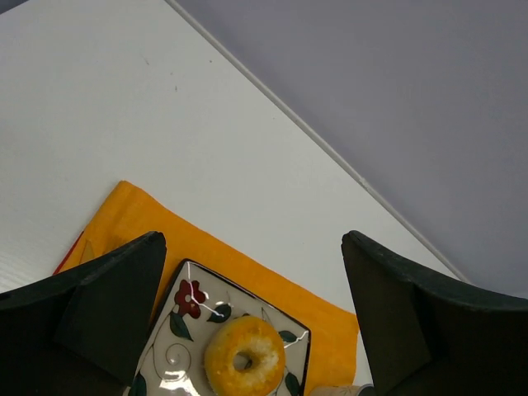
Query: how far is the hand from the plate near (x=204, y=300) at the finger tips
A) 18 in
B) 5 in
C) 10 in
Result: C) 10 in
